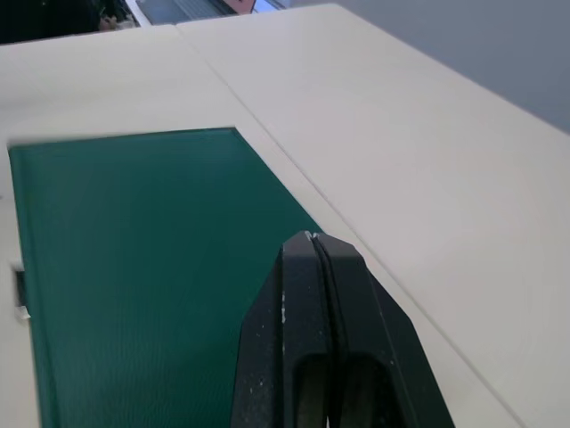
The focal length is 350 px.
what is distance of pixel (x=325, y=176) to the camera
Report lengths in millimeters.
It's roughly 366 mm from the lens.
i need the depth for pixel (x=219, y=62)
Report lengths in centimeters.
Around 55.9 cm.
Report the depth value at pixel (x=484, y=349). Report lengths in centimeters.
Looks like 26.5 cm.
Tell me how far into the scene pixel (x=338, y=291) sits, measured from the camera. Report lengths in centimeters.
Estimated at 6.6 cm.
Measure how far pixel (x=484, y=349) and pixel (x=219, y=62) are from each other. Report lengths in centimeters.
About 52.4 cm, straight-line.
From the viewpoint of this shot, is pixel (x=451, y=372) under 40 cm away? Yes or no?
Yes
